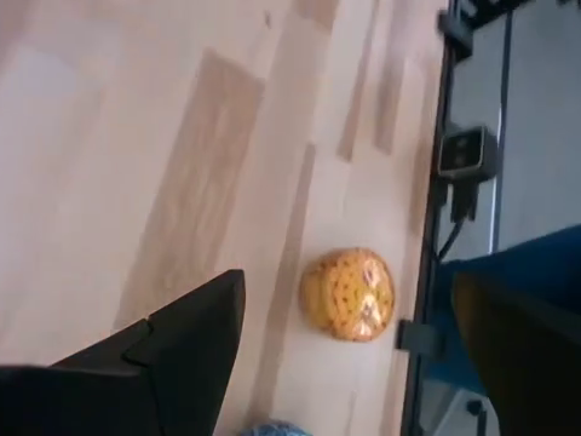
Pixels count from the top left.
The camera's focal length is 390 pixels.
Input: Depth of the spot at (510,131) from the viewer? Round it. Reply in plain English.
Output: Approximately 1.97 metres.
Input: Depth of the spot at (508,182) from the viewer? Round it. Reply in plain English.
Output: Approximately 1.89 metres.
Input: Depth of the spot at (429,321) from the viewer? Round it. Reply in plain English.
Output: Approximately 0.35 metres.
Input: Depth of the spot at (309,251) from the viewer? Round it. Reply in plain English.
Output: Approximately 0.29 metres.
